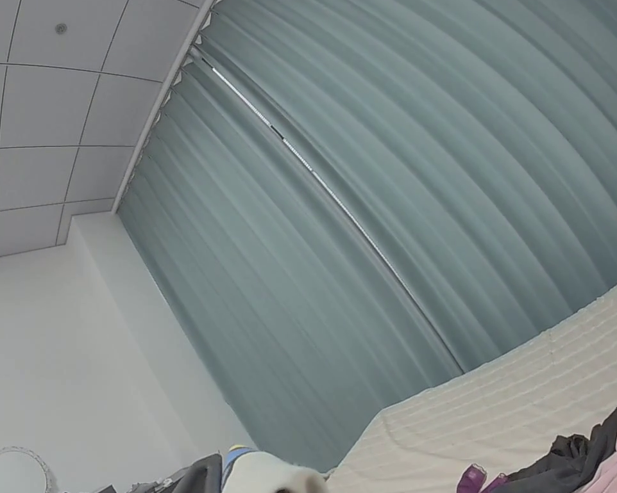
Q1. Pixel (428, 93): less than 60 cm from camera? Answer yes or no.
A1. No

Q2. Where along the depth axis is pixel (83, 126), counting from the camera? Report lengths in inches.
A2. Approx. 76.5 in

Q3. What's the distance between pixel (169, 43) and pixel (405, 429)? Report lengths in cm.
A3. Approx. 256.5 cm

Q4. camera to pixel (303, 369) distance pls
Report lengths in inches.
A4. Approx. 77.8 in

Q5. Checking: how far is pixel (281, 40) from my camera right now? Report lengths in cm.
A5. Approx. 174.6 cm

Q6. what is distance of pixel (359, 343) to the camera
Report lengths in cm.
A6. Approx. 176.2 cm

